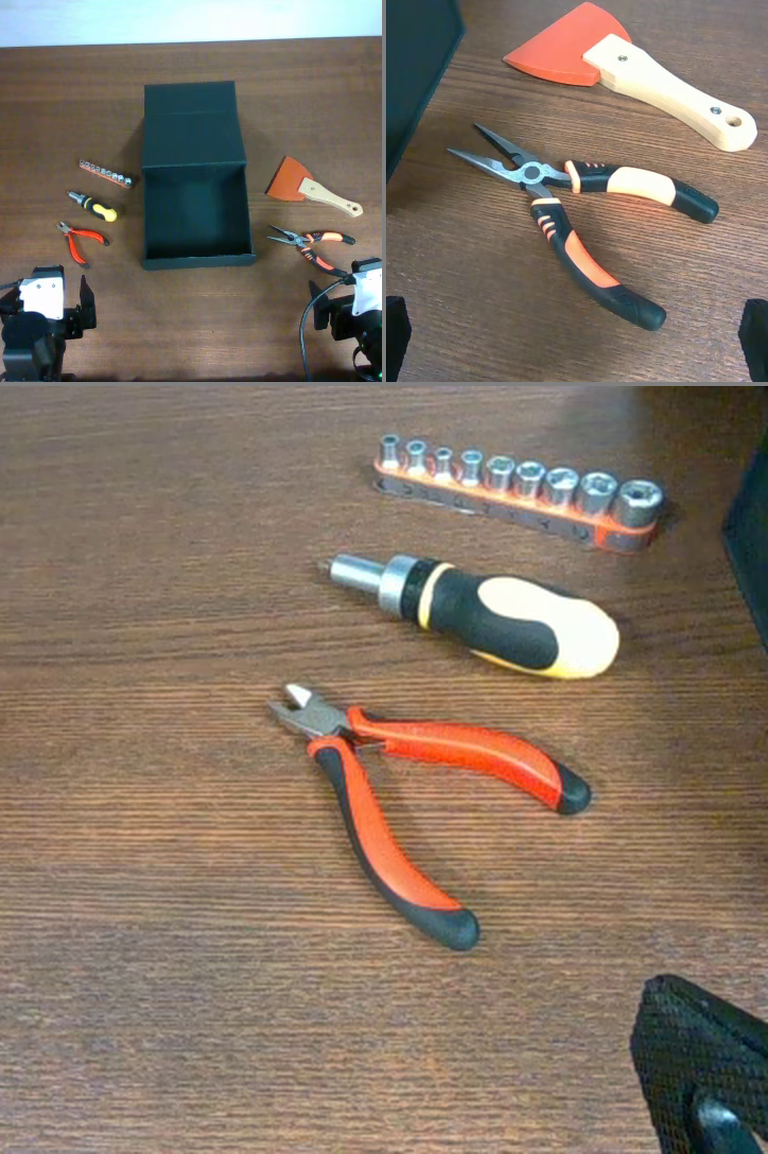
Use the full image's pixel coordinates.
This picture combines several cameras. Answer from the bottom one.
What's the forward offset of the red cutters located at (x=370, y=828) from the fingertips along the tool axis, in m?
0.111 metres
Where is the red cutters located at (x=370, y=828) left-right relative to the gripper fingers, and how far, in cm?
1.8 centimetres to the right
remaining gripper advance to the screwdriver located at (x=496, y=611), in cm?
16.2 centimetres
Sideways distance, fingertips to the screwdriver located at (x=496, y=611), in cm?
6.2 centimetres to the right
